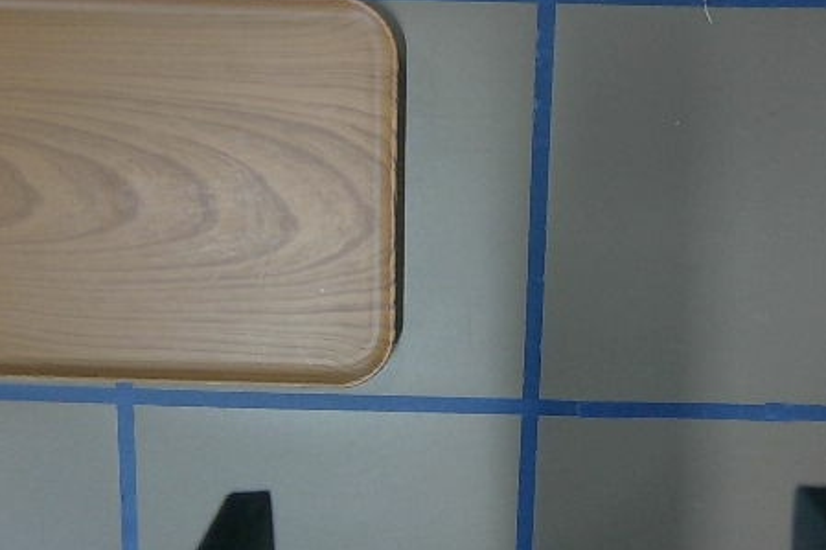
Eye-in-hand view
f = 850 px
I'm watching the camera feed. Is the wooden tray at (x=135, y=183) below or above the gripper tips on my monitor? above
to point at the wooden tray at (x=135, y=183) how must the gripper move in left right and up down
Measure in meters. left by 0.199, up by 0.034
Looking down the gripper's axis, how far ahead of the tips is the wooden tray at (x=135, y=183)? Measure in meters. 0.332
